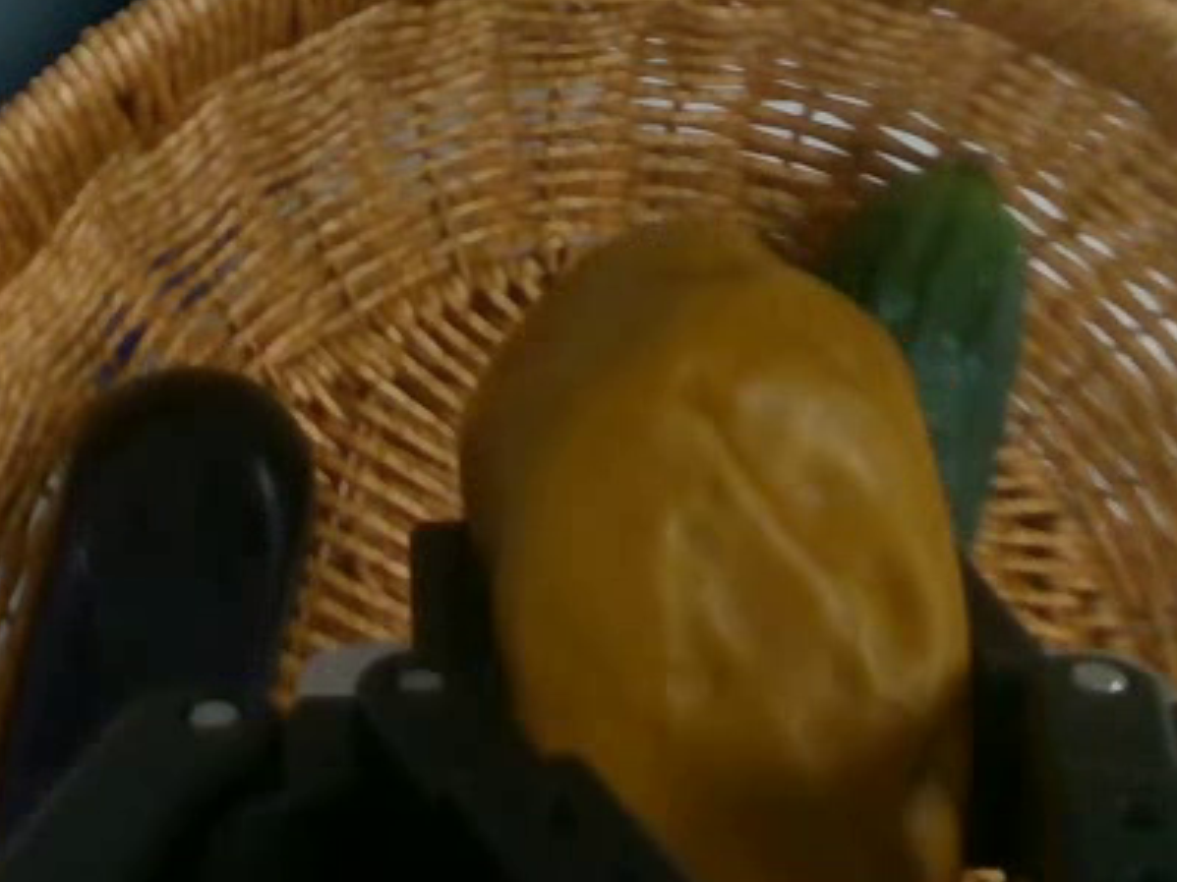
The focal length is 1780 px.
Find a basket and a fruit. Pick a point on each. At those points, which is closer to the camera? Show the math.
Basket: pixel (325, 207), depth ≈ 28.1 cm
Fruit: pixel (724, 558), depth ≈ 14.7 cm
Compare the depths: 14.7 < 28.1
Answer: fruit
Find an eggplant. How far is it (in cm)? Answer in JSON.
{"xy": [148, 535], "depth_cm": 24.7}
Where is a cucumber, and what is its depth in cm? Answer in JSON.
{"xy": [945, 296], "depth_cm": 27.2}
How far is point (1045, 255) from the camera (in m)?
0.287
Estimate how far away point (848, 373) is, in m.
0.156
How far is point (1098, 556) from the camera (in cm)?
29.8
